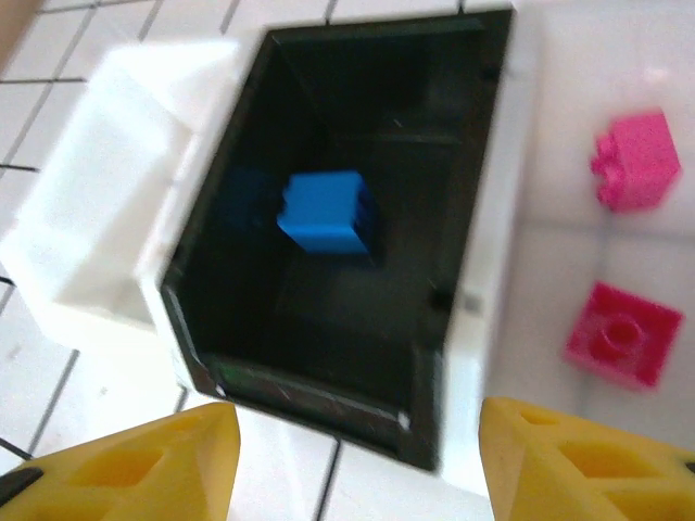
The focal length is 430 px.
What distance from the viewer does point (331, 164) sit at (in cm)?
26.2

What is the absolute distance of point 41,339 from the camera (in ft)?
1.003

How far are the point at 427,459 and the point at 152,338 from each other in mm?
143

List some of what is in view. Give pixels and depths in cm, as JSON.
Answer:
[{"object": "white container", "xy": [99, 217], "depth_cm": 26.8}]

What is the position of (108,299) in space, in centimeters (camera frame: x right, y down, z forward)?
(-15.6, 2.2, 27.9)

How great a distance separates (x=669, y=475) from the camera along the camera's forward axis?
0.194ft

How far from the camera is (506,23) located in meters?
0.165

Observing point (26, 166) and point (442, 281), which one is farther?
point (26, 166)

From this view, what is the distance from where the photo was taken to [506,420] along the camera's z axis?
3.05 inches

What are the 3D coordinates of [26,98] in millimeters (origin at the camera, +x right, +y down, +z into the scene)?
(-331, -172, 438)

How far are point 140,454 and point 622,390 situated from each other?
0.182 metres

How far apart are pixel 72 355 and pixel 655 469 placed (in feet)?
1.075

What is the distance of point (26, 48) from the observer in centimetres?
47.8

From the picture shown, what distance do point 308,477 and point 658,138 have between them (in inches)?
8.50

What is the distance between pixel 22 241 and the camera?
231 mm

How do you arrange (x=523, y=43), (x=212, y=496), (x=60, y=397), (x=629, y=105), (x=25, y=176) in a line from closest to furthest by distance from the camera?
(x=212, y=496) → (x=523, y=43) → (x=629, y=105) → (x=60, y=397) → (x=25, y=176)

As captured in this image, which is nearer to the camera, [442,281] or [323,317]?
[442,281]

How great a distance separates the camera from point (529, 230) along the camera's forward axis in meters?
0.210
